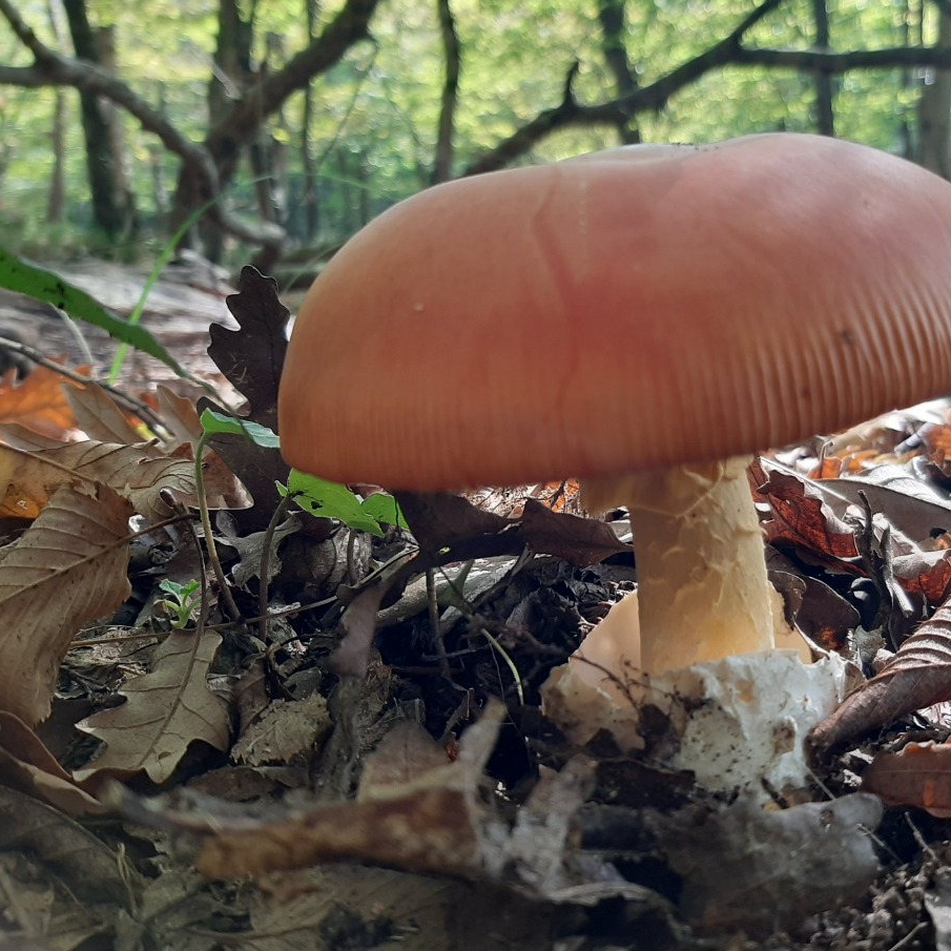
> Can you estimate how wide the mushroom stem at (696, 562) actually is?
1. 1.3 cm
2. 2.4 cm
2. 2.4 cm
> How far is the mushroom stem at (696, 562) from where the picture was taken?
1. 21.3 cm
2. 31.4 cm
1. 21.3 cm
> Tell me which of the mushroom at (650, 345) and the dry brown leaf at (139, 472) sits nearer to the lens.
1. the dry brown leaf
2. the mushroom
2. the mushroom
